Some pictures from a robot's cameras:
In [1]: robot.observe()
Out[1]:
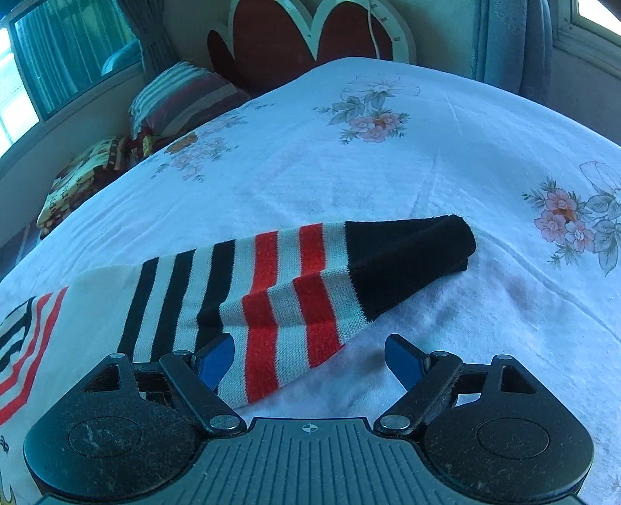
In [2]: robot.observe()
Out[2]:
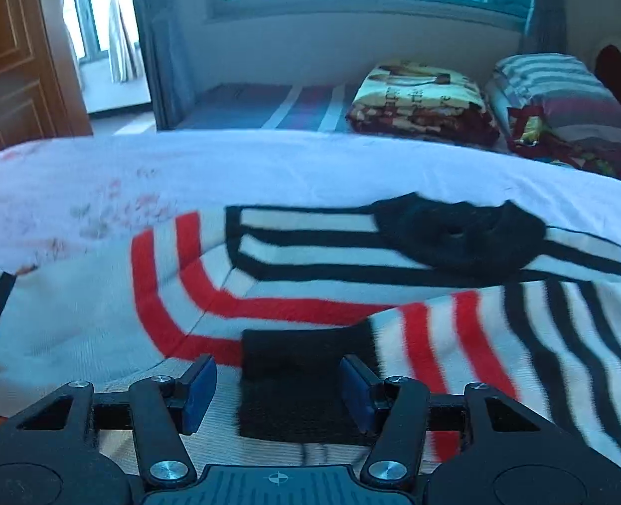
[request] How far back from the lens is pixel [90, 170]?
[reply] Around 42.9 centimeters
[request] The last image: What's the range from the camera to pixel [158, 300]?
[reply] Around 22.8 centimeters
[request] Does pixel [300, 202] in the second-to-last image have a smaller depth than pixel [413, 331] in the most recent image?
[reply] No
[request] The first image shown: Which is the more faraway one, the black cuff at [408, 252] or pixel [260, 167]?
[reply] Pixel [260, 167]
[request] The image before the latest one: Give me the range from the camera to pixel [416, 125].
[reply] Around 27.0 centimeters
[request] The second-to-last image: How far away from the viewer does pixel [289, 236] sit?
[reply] Around 21.1 centimeters
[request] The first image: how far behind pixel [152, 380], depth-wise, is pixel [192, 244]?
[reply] Around 16.4 centimeters
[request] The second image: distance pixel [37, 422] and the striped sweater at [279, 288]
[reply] Around 18.3 centimeters
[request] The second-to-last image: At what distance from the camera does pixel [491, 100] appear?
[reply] Around 25.6 centimeters
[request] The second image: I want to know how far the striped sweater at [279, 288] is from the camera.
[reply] Around 23.8 centimeters
